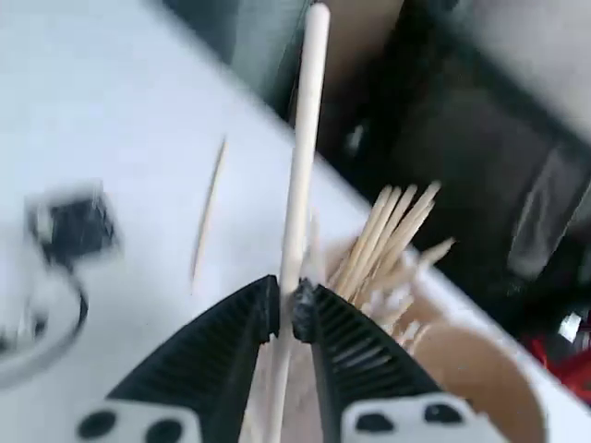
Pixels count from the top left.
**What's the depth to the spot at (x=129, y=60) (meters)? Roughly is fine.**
about 0.52 m

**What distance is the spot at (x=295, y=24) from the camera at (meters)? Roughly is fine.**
about 1.23 m

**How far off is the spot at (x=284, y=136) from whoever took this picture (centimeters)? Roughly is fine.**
about 55 cm

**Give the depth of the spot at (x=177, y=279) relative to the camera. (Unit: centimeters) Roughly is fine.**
about 38 cm

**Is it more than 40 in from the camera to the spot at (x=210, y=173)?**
no

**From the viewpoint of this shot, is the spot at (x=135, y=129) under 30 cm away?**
no

